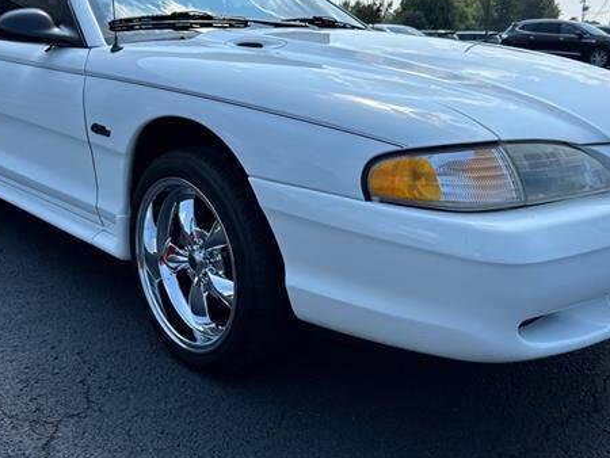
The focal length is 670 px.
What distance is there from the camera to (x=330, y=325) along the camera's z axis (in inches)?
76.6

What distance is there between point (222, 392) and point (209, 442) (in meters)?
0.27

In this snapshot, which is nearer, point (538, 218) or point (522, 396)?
point (538, 218)

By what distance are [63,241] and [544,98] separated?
2.83 metres

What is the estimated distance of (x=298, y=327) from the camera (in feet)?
7.41

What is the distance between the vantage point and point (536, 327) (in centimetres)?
177

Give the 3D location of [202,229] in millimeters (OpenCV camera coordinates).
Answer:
(-368, 2, 2428)

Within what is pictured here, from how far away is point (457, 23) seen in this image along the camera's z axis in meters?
76.9

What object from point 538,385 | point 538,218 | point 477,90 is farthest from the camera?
point 538,385

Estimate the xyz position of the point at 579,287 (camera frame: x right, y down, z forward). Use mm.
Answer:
(708, 152, 1741)

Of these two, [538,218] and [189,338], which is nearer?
[538,218]

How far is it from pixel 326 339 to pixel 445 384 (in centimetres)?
54

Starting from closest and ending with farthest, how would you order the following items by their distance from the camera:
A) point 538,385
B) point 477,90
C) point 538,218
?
point 538,218
point 477,90
point 538,385

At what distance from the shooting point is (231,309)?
2265mm

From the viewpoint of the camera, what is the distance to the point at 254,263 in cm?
208

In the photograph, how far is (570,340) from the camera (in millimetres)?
1765

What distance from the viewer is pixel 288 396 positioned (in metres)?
2.34

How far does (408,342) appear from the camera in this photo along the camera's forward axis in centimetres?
181

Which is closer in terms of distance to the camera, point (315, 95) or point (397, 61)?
point (315, 95)

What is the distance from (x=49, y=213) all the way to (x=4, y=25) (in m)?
0.84

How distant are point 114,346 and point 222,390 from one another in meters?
0.58

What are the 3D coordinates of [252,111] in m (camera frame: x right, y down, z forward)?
(-0.16, -0.35, 2.01)

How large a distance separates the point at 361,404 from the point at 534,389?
2.03ft
